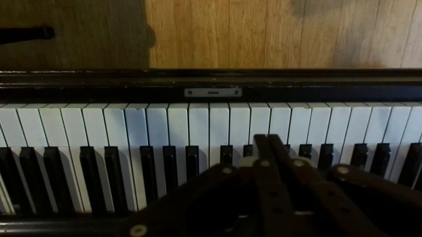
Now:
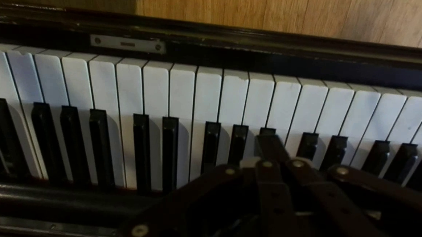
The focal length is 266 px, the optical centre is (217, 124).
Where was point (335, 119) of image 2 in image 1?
[378, 130]
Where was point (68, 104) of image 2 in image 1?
[168, 144]
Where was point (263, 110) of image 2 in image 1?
[323, 130]
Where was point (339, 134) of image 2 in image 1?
[383, 142]
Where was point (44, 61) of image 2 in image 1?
[153, 113]
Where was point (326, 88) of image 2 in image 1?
[369, 107]
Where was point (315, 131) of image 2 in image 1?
[363, 142]
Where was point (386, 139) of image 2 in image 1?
[419, 141]
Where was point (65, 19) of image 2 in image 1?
[160, 79]
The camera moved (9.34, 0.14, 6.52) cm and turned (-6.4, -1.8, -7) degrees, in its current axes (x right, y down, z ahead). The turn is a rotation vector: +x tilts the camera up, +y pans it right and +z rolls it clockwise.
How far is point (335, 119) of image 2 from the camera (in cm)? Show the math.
Match in image 1: (378, 130)
Lens distortion: small
Without the rotation = (378, 130) rotated by (6.4, 1.8, 7) degrees = (389, 121)
Disparity in x = 389 - 335 = 54 px
Pixels from centre = 389 - 217 = 172 px
Depth = (focal length × move right - pixels from centre × move ahead) / disparity = (266 × 9.34 - 172 × 6.52) / 54 = (2484.44 - 1121.44) / 54 = 1363 / 54 = 25.2 cm
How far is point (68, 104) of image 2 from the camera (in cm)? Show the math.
Match in image 1: (168, 144)
Lens distortion: small
Without the rotation = (168, 144) rotated by (6.4, 1.8, 7) degrees = (176, 109)
Disparity in x = 176 - 68 = 108 px
Pixels from centre = 176 - 217 = -41 px
Depth = (focal length × move right - pixels from centre × move ahead) / disparity = (266 × 9.34 - (-41) × 6.52) / 108 = (2484.44 - (-267.32)) / 108 = 2751.76 / 108 = 25.5 cm
